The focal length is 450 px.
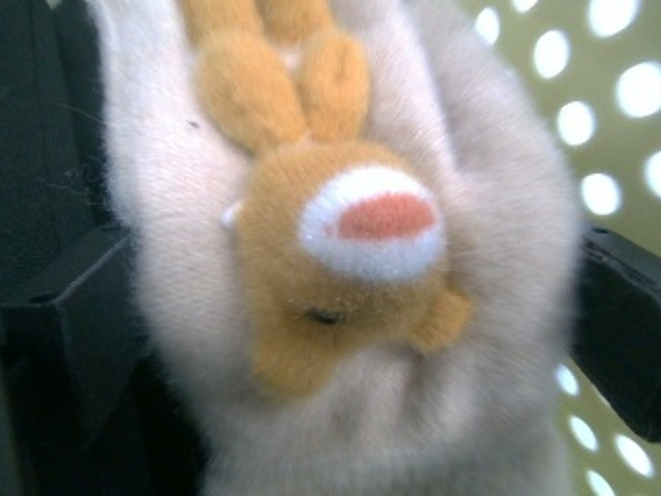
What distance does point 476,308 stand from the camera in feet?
0.272

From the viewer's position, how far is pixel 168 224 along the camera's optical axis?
8.0 centimetres

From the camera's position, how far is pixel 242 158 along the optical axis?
0.275ft

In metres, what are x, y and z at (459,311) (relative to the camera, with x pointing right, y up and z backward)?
(0.024, -0.012, -0.083)

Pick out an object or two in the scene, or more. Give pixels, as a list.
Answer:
- furry plush toy [348,269]

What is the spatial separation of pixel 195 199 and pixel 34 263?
3.6 centimetres

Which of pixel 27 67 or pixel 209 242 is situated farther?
pixel 27 67

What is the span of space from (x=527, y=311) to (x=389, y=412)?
31mm

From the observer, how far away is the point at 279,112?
82 millimetres

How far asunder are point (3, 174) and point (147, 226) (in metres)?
0.044

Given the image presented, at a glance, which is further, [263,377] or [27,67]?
[27,67]

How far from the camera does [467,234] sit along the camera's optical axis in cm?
8.1

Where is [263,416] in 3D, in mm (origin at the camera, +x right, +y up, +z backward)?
(-12, -30, -80)

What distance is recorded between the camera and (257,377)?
79 millimetres

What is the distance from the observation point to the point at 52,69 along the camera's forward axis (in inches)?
4.14

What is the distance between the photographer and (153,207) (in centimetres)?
8.1

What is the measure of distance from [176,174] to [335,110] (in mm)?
31
